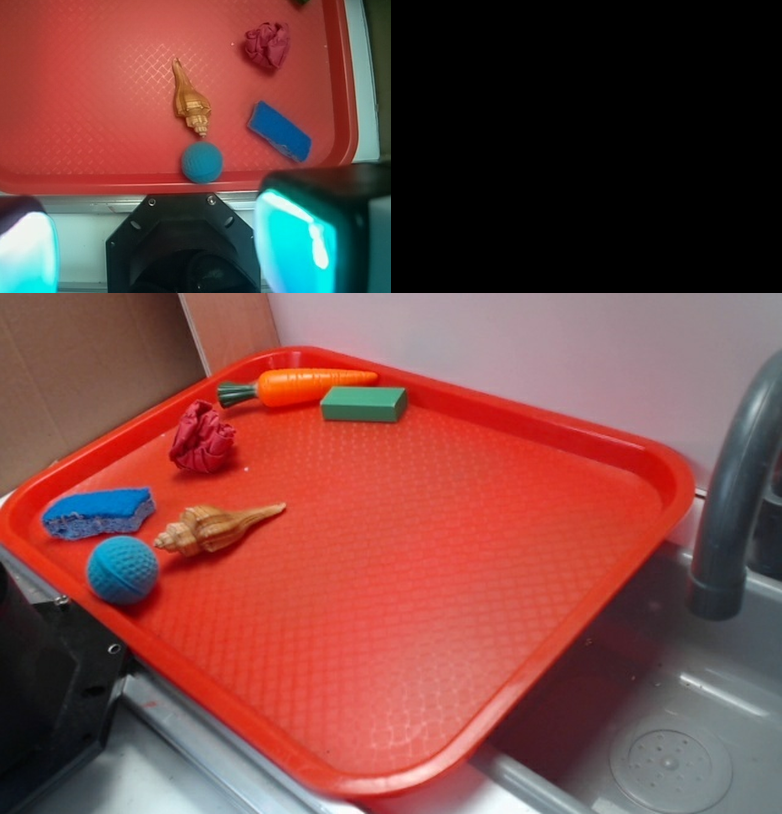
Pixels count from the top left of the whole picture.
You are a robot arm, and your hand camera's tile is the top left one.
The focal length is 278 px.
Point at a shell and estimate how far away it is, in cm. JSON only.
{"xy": [190, 100], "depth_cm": 27.4}
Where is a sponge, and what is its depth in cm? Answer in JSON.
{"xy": [280, 130], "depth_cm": 28.4}
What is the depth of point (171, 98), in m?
0.294
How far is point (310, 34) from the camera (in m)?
0.303
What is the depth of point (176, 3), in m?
0.304
